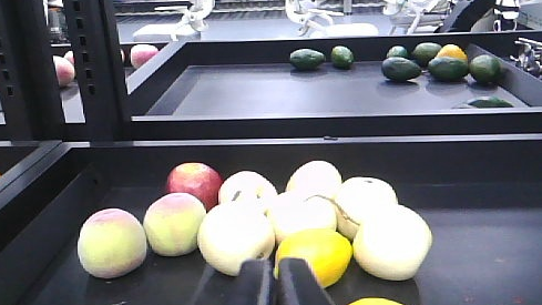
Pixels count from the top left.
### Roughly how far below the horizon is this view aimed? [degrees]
22°

